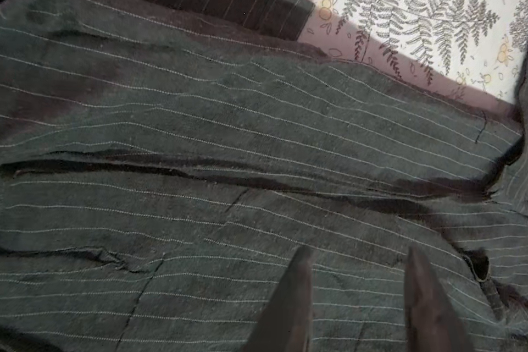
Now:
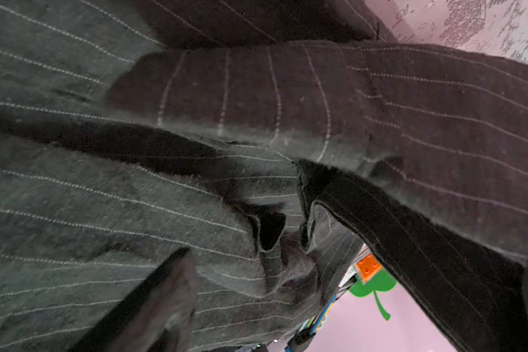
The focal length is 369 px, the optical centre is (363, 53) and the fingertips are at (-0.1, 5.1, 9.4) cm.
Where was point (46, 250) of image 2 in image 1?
[377, 260]
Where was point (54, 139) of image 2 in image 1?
[367, 206]
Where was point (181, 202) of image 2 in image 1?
[421, 235]
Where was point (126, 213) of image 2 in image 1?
[399, 241]
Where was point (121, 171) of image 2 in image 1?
[392, 219]
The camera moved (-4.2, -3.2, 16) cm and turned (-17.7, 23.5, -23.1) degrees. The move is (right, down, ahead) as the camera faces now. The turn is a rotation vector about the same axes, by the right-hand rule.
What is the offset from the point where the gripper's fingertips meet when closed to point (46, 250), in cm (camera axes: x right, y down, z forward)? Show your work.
In image 1: (377, 260)
Lens distortion: small, but non-square pixels can throw off triangulation
Estimated depth ≈ 12.2 cm
Right of the camera ≈ -10.5 cm
Down from the camera ≈ 6.1 cm
Offset = (right, down, depth) - fingertips = (-10.5, 6.1, 12.2) - (-0.1, 5.1, 9.4) = (-10.4, 1.0, 2.8) cm
Would closing now pinch that exact spot? no
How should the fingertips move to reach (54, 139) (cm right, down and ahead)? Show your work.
In image 1: (367, 206)
Lens distortion: small
Corrected for the turn = (367, 206) rotated by (17.7, -23.5, 23.1) degrees = (174, 53)
Parallax in x = 174 - 54 = 120 px
Pixels from centre = 174 - 363 = -189 px
Depth = (focal length * move right - pixels from centre * move ahead) / parallax = (369 * (-4.2) - (-189) * 16) / 120 = (-1549.8 - (-3024)) / 120 = 1474.2 / 120 = 12.3 cm
Right of the camera ≈ -10.3 cm
Down from the camera ≈ 2.6 cm
Offset = (right, down, depth) - fingertips = (-10.3, 2.6, 12.3) - (-0.1, 5.1, 9.4) = (-10.2, -2.5, 2.9) cm
Would closing now pinch that exact spot? no
